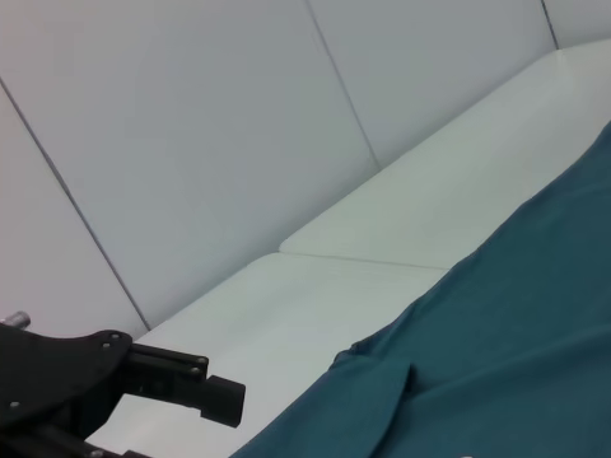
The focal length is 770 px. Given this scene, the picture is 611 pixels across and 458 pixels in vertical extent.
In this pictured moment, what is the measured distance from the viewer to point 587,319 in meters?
0.522

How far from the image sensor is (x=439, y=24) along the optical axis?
3.692ft

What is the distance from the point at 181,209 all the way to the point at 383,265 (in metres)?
0.300

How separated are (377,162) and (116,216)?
37.5 cm

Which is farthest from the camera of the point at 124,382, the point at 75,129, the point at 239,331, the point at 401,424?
the point at 75,129

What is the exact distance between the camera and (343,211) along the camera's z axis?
98.5 centimetres

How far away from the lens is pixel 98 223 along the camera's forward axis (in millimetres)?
910

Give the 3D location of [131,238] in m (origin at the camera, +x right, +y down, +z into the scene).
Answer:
(-0.206, 0.011, 0.928)

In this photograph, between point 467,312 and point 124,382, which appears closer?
point 124,382

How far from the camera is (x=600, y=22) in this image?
3.761 feet

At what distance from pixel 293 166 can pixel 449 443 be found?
1.984ft

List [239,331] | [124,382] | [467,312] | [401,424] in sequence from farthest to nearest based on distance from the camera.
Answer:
[239,331]
[467,312]
[401,424]
[124,382]

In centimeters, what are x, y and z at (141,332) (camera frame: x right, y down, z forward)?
(-19.6, 12.4, 93.8)

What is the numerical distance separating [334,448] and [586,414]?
0.539 ft

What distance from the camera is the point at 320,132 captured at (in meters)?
1.043

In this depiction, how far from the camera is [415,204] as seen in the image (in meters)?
0.886

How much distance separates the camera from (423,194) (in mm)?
906

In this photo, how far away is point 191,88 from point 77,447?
672mm

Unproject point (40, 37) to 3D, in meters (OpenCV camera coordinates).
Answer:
(-0.291, -0.211, 0.867)

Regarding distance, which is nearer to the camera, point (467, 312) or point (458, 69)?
point (467, 312)

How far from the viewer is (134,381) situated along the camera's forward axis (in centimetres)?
40.2

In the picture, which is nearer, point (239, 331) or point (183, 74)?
point (239, 331)

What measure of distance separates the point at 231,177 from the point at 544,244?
1.493ft
